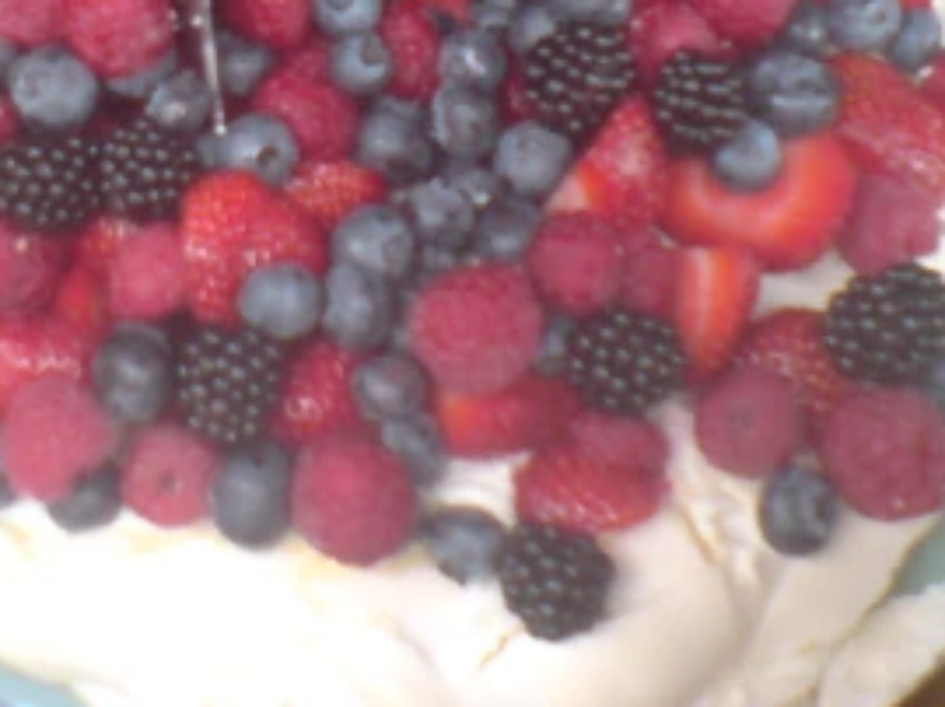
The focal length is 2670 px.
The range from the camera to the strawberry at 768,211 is 54.3 centimetres.
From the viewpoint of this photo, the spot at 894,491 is 50.3 centimetres away.
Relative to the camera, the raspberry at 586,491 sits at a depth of 50.4 centimetres.
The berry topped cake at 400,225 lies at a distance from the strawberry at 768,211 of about 7.8 centimetres.
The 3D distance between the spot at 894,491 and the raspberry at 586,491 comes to 5.8 centimetres.
